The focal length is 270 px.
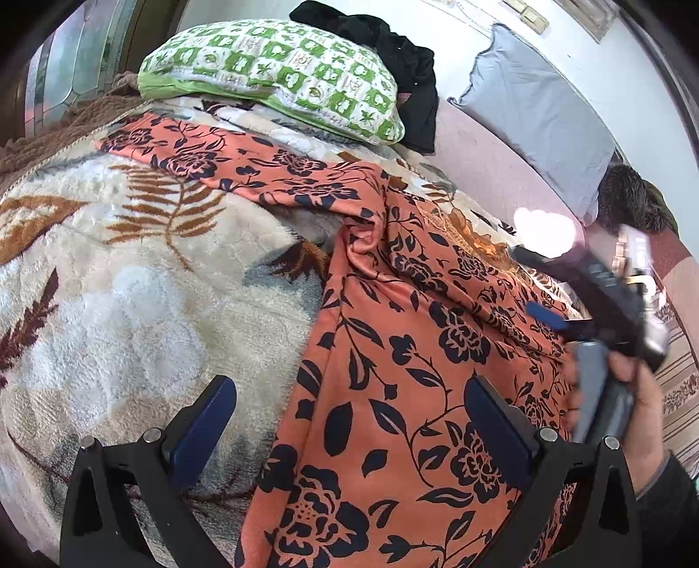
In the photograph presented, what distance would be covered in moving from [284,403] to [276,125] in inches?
14.62

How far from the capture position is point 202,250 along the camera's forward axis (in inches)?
6.64

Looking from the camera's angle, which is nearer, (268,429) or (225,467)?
(225,467)

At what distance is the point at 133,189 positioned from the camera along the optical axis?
176 mm

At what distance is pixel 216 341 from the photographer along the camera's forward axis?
139 millimetres

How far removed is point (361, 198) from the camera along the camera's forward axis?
223 millimetres

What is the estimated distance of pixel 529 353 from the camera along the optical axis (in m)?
0.290

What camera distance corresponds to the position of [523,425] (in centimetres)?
6.8

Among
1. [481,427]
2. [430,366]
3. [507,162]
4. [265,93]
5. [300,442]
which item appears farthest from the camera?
[507,162]

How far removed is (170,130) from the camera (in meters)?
0.249

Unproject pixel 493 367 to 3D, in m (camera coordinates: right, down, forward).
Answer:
(0.141, 0.065, 0.226)

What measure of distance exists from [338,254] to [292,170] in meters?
0.142

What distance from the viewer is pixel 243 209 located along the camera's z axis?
8.32 inches

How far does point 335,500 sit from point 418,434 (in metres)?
0.073

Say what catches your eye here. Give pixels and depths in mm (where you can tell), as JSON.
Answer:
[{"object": "fleece blanket", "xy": [131, 284], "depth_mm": 122}, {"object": "crumpled black garment", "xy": [393, 66]}]

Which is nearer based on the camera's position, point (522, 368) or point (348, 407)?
point (348, 407)

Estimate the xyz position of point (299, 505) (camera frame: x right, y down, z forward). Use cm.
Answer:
(-2.4, 10.4, 10.4)

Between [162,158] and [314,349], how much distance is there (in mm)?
265
